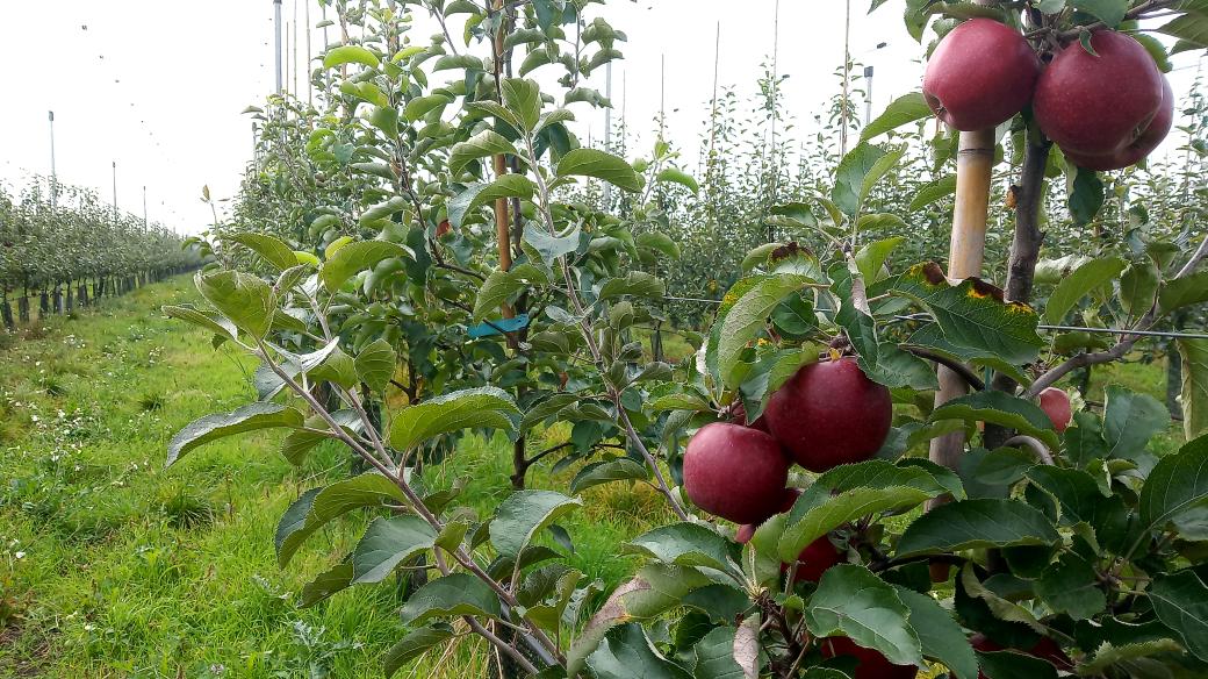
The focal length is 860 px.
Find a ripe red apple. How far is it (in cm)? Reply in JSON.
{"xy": [829, 414], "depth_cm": 51.7}
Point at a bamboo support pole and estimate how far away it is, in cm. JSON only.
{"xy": [964, 259], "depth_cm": 59.7}
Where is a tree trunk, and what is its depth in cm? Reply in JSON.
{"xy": [1023, 251], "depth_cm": 58.2}
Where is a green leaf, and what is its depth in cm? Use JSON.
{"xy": [853, 499], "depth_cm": 44.3}
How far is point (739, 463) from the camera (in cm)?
54.3
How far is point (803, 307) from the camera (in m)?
0.564
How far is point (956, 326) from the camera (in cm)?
51.6
